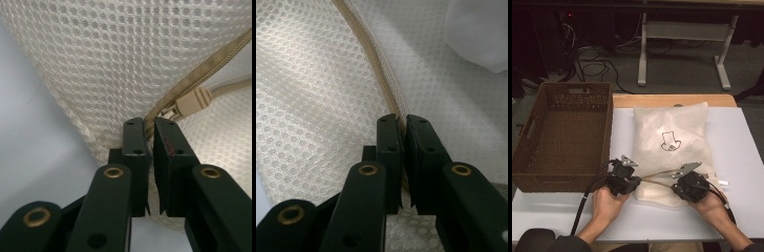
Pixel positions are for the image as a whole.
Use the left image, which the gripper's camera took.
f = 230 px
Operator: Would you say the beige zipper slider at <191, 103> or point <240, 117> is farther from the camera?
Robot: point <240, 117>
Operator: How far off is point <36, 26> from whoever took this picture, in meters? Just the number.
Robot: 0.09
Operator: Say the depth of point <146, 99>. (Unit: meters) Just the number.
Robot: 0.10
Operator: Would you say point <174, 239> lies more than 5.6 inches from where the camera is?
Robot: no
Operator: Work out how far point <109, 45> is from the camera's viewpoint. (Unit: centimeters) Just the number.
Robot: 9
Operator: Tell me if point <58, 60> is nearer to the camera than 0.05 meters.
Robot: no
